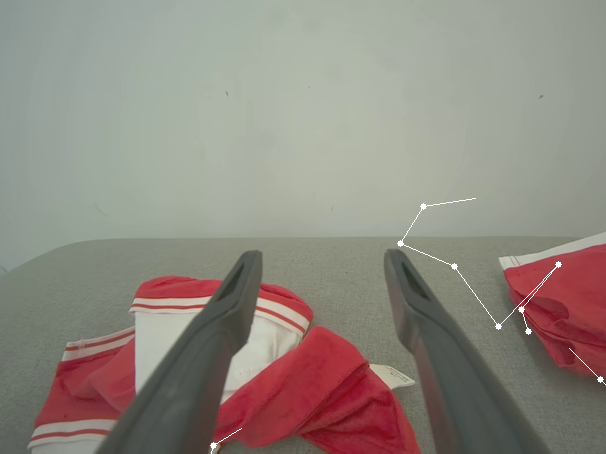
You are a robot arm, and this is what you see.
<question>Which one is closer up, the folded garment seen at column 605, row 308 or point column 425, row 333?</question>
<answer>Point column 425, row 333 is nearer the lens.</answer>
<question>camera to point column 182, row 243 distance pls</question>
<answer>Maybe 55.8 cm.</answer>
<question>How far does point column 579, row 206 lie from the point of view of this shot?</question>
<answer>About 51.2 cm.</answer>
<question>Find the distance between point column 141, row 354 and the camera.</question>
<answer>Roughly 24.4 cm from the viewpoint.</answer>
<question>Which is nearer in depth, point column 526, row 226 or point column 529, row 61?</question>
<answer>Should be point column 529, row 61.</answer>
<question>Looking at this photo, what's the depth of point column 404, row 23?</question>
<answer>Looks like 49.8 cm.</answer>
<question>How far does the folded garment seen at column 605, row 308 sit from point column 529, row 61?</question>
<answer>It comes to 43.1 cm.</answer>
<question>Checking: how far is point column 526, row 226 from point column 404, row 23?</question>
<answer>roughly 42.5 cm</answer>
